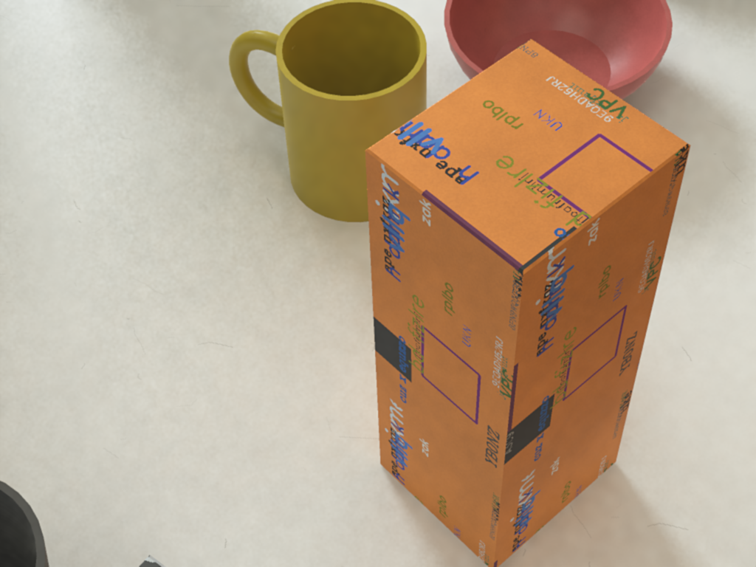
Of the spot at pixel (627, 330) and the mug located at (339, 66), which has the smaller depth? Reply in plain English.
Pretty sure it's the spot at pixel (627, 330).

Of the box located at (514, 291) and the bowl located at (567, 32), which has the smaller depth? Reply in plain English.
Pretty sure it's the box.

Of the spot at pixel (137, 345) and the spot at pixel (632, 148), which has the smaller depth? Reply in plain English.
Pretty sure it's the spot at pixel (632, 148).

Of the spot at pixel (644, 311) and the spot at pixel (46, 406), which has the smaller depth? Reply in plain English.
Pretty sure it's the spot at pixel (644, 311).

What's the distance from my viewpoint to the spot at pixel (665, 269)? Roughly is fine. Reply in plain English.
The spot at pixel (665, 269) sits about 25in away.

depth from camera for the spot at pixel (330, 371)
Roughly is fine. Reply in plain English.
Depth: 24in.

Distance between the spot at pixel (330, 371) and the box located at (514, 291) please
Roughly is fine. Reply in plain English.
I get 9in.

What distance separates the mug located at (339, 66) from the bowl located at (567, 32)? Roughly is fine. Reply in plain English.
~6in

